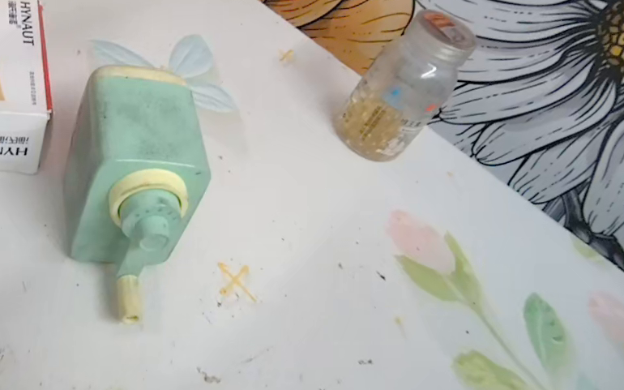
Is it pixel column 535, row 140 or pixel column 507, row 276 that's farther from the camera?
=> pixel column 535, row 140
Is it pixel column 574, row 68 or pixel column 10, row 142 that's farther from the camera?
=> pixel column 574, row 68
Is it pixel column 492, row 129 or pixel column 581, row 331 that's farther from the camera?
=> pixel column 492, row 129
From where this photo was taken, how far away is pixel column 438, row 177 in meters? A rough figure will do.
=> 0.46 m
